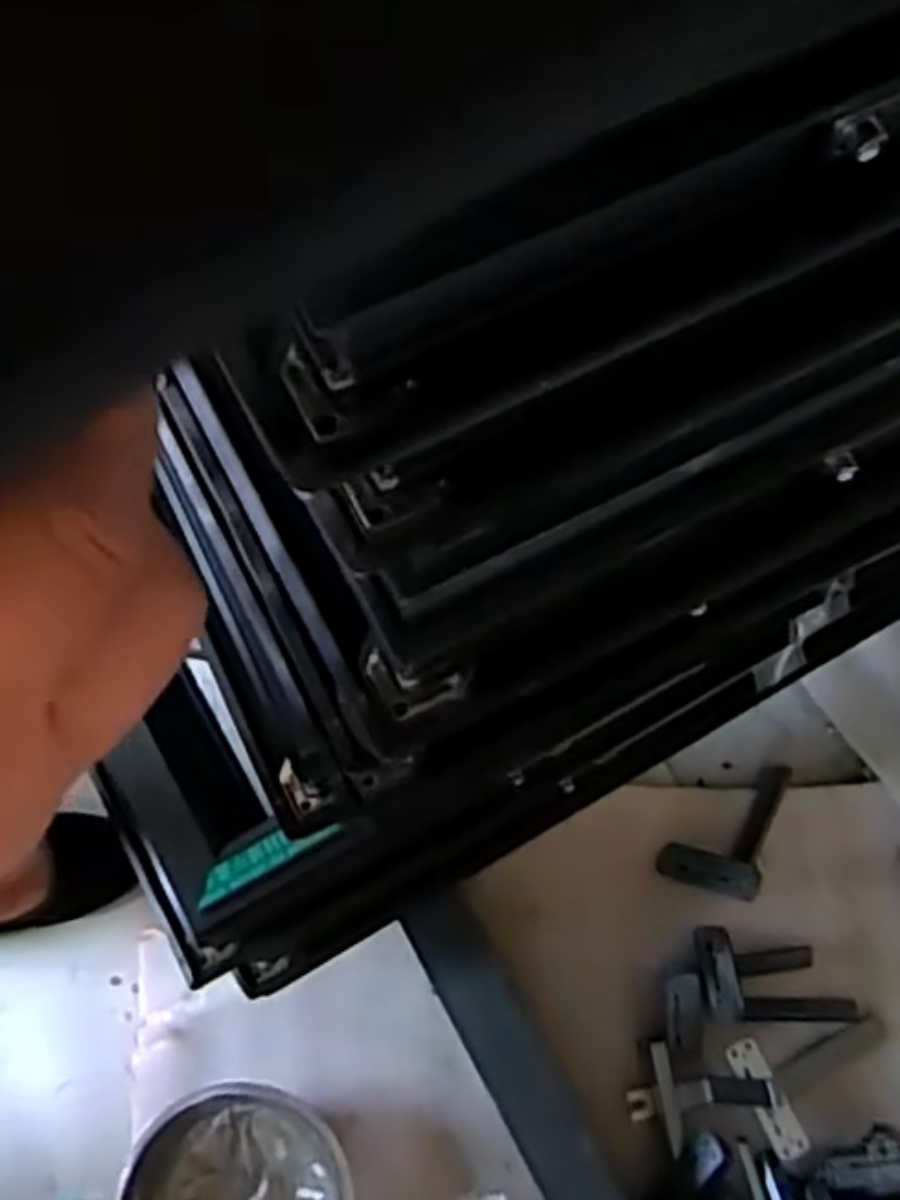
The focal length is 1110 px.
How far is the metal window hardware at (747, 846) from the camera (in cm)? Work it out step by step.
Edge pixels: (778, 765), (741, 900)
Physical span ≈ 12.8 cm
Span in the image = √((778 − 741)² + (900 − 765)²) = 140 px
Depth = focal length × physical span ÷ span in the image = 1110 × 12.8 ÷ 140 = 101.5 cm
